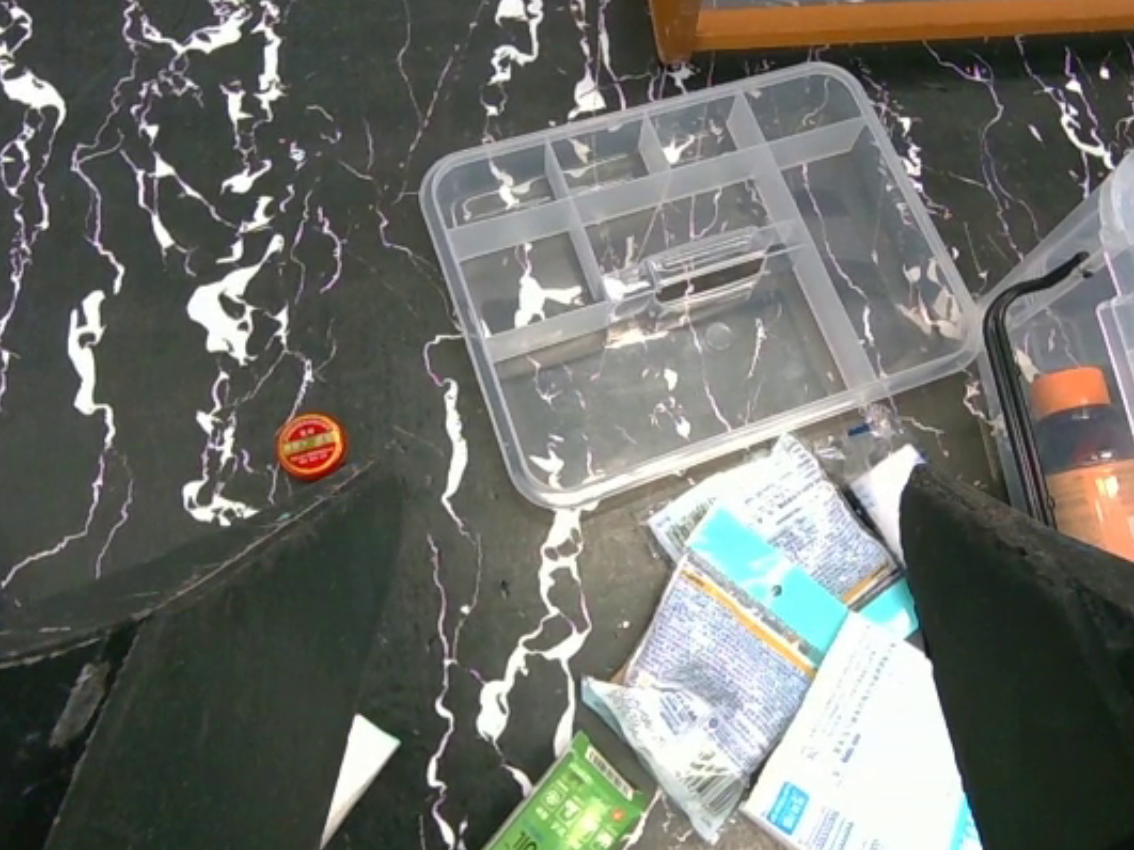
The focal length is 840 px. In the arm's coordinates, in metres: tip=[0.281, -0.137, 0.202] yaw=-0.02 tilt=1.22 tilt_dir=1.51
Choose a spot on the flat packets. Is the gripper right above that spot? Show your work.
Flat packets: pixel (737, 631)
Where the gripper would land: (593, 589)
Gap right in the image ≈ 0.052 m
Gap up in the image ≈ -0.016 m
Image right, in the arm's axes = (cos(yaw), sin(yaw)) = (cos(-0.02), sin(-0.02)) = (1.000, -0.020)
Image up, in the arm's axes = (-sin(yaw), cos(yaw)) = (0.020, 1.000)
Move = gap right · image right + gap up · image up = 0.052 · (1.000, -0.020) + (-0.016) · (0.020, 1.000) = (0.052, -0.017) m
Goal = tip + move = (0.281, -0.137) + (0.052, -0.017) = (0.333, -0.154) m
Length of the move = √(0.052² + (-0.017)²) = 0.055 m
Lined up (within 0.02 m)? 0.055 ≥ 0.02, so no
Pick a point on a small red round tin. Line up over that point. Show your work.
Small red round tin: pixel (310, 443)
Where the gripper would land: (593, 589)
Gap right in the image ≈ -0.111 m
Gap up in the image ≈ 0.052 m
Image right, in the arm's axes = (cos(yaw), sin(yaw)) = (cos(-0.02), sin(-0.02)) = (1.000, -0.020)
Image up, in the arm's axes = (-sin(yaw), cos(yaw)) = (0.020, 1.000)
Move = gap right · image right + gap up · image up = -0.111 · (1.000, -0.020) + 0.052 · (0.020, 1.000) = (-0.110, 0.054) m
Goal = tip + move = (0.281, -0.137) + (-0.110, 0.054) = (0.171, -0.083) m
Length of the move = √((-0.110)² + 0.054²) = 0.123 m
Already lined up (within 0.02 m)? 0.123 ≥ 0.02, so no
